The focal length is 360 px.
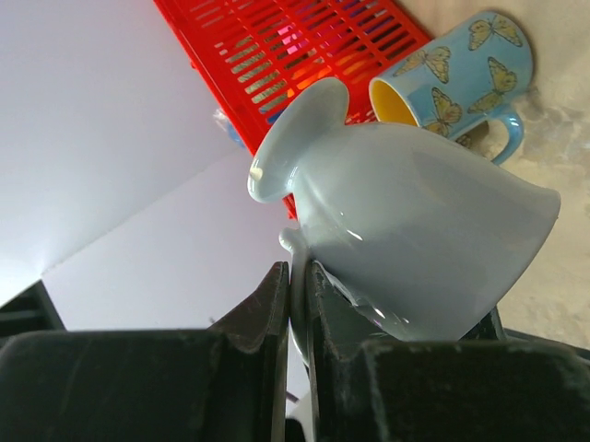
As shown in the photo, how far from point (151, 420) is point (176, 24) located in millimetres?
479

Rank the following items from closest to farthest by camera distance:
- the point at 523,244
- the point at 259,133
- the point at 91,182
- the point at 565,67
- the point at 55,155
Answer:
the point at 523,244 → the point at 565,67 → the point at 259,133 → the point at 55,155 → the point at 91,182

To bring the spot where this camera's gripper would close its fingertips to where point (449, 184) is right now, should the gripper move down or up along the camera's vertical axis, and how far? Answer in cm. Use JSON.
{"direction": "up", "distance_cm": 3.1}

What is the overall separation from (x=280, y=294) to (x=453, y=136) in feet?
0.88

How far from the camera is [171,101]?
670 mm

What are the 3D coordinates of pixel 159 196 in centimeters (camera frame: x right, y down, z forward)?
(-37.9, -8.0, 96.2)

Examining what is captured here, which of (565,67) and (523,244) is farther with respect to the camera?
(565,67)

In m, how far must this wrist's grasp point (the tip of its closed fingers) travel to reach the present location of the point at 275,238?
0.77

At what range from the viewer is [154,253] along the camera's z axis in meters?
0.94

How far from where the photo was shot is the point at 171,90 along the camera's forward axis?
646 mm

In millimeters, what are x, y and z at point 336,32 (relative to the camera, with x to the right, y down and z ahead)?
(38, -220, 409)

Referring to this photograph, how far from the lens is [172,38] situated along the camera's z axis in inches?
21.65

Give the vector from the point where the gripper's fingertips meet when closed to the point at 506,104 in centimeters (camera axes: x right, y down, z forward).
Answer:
(18.1, -12.5, 16.6)

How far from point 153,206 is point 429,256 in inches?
37.73

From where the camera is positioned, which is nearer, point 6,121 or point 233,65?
point 233,65

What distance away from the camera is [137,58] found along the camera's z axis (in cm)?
54.7

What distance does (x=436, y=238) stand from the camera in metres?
0.11

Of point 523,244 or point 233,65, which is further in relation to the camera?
point 233,65

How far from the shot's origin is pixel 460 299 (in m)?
0.11

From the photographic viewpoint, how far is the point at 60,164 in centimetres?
65.8

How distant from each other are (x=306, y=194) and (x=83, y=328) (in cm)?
101.7

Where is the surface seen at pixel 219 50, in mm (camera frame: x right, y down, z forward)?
(-93, -199, 406)

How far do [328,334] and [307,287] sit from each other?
0.133 ft

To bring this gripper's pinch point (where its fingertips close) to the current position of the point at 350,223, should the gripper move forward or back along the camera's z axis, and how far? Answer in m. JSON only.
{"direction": "back", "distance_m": 0.026}

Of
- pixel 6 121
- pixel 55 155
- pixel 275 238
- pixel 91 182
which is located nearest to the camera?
pixel 6 121

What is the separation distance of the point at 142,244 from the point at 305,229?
3.004 ft

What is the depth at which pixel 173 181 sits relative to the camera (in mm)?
935
